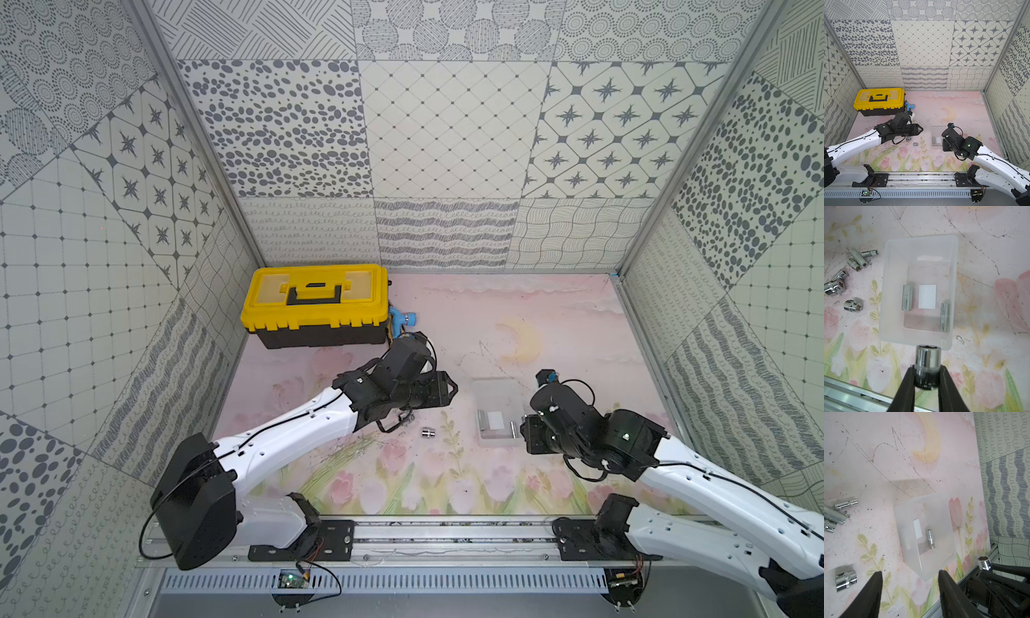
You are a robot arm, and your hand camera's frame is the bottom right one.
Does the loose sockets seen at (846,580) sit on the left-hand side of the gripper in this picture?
yes
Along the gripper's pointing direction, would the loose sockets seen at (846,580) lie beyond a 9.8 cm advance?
no
